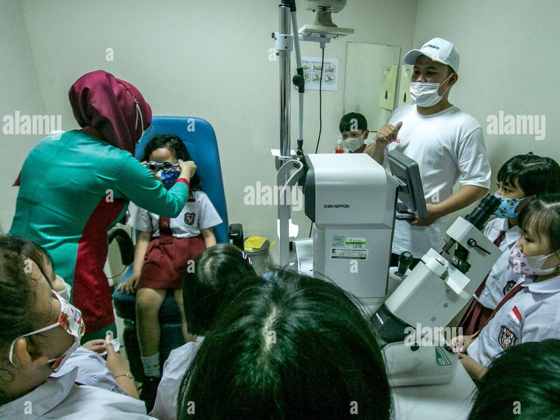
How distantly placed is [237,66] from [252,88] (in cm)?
18

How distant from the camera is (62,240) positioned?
108cm

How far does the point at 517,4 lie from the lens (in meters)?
1.51

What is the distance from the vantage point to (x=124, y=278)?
173 cm

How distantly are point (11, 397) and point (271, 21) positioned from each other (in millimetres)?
2301

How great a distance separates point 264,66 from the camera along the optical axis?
7.41 ft

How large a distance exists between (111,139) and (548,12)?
5.92ft

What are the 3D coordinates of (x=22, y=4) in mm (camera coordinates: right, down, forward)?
(-1514, -1205, 1897)

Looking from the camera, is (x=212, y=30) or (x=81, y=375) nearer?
(x=81, y=375)

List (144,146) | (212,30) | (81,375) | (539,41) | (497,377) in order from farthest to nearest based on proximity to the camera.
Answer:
(212,30), (144,146), (539,41), (81,375), (497,377)

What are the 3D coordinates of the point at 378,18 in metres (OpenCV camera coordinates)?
(0.68, -1.32, 2.28)

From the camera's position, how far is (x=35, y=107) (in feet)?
6.41

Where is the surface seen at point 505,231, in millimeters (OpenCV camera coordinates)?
(990, 98, 1427)

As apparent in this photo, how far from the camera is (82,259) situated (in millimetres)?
1120

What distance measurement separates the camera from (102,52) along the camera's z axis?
2.05 m

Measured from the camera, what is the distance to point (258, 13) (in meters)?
2.15

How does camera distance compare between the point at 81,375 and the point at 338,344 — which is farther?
the point at 81,375

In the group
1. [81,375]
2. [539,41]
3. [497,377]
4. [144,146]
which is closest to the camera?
[497,377]

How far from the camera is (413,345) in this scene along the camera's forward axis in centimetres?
75

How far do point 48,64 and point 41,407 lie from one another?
2.18 metres

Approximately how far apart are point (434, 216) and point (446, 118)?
481 millimetres

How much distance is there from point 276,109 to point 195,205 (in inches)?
39.6

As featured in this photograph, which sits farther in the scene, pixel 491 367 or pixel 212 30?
pixel 212 30
